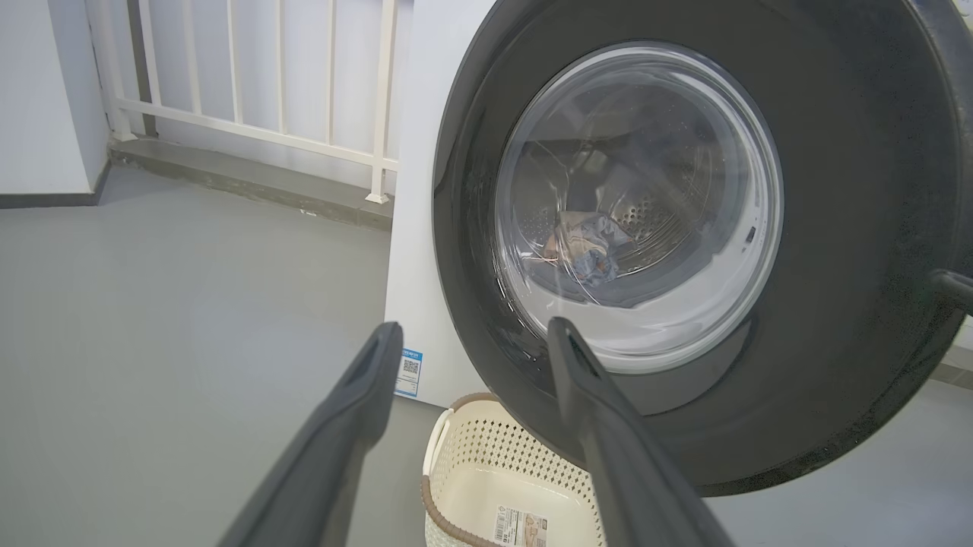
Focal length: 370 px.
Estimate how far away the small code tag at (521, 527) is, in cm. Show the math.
Physical size ≈ 7.4 cm
Edge pixels: (495, 525), (547, 529)
Size in pixels = √((547 − 495)² + (529 − 525)²) = 52 px
Depth = focal length × physical size / size in pixels = 370 × 7.4 / 52 = 52.7 cm
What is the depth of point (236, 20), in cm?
107.5
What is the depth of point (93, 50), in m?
1.030
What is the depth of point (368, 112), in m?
1.162
